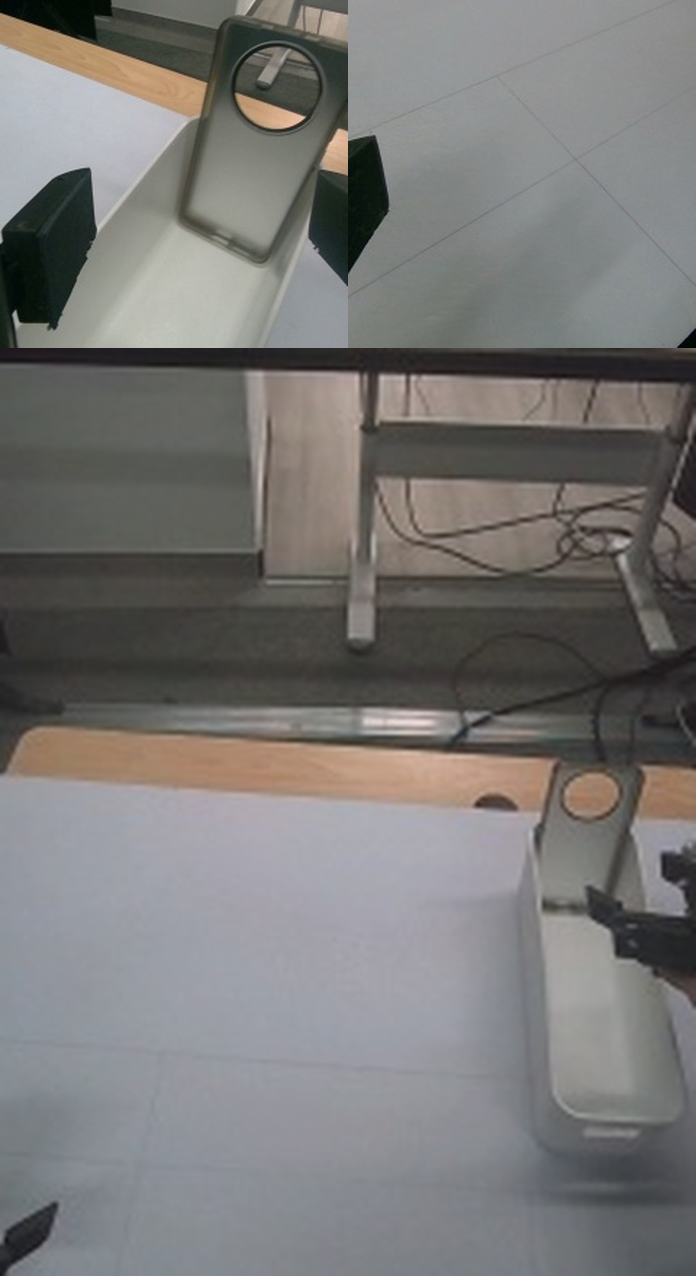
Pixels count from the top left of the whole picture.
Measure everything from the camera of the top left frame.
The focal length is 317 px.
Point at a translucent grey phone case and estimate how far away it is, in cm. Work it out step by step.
Location: (261, 167)
Endpoints: (199, 123), (320, 156)
Apparent span = √((320 - 199)² + (156 - 123)²) = 125 px
Actual span ≈ 8.1 cm
Distance = focal length × actual span / apparent span = 317 × 8.1 / 125 = 20.5 cm
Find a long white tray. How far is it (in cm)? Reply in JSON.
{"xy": [157, 290], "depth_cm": 23.6}
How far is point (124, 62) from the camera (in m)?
0.479
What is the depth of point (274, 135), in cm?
19.8
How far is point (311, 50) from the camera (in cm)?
16.4
